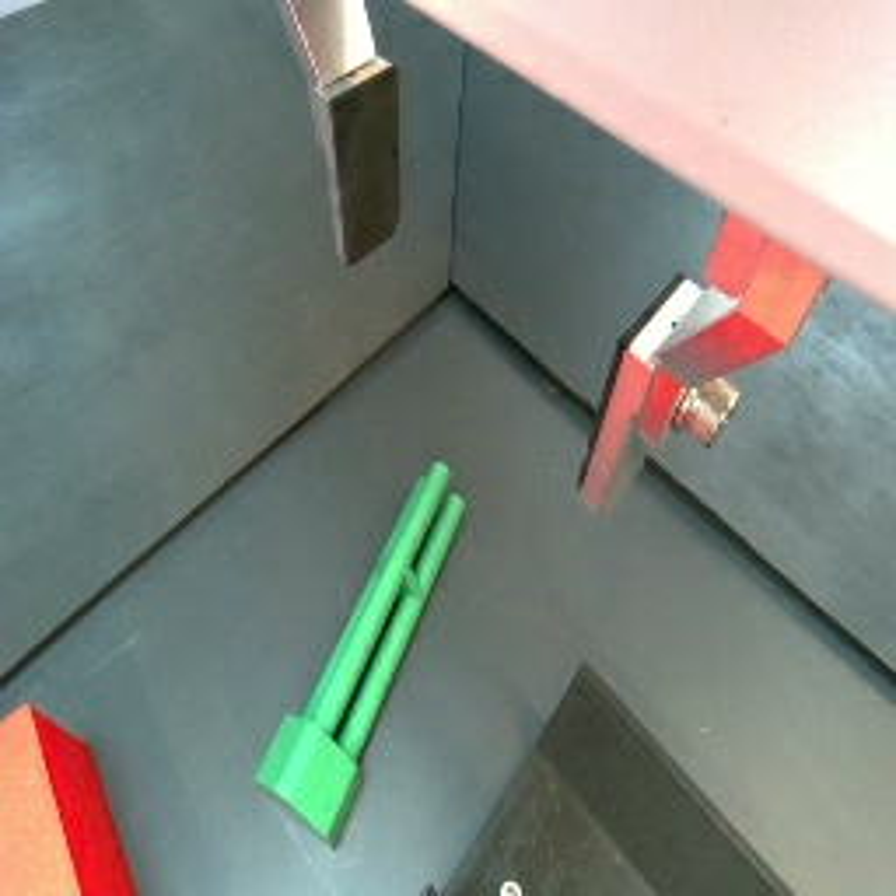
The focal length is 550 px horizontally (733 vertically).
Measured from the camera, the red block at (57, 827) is 21 cm away.
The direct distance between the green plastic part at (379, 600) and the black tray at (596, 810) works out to 12 cm.
